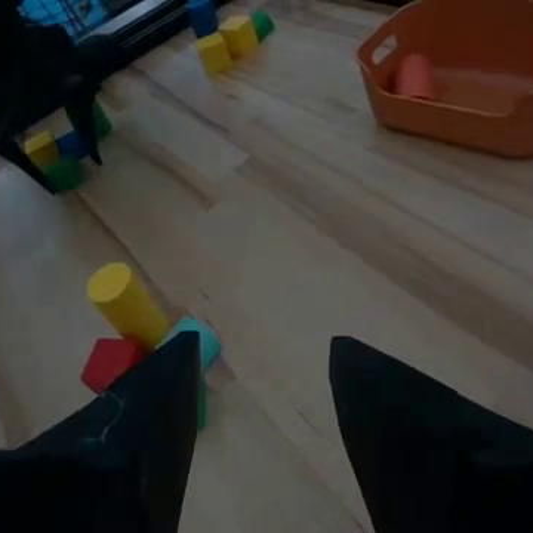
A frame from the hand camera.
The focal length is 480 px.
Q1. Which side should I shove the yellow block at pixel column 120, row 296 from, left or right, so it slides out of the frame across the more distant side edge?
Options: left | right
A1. left

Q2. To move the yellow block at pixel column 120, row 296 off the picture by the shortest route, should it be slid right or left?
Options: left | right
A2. left

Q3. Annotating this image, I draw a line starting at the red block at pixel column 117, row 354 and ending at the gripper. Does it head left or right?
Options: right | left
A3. right

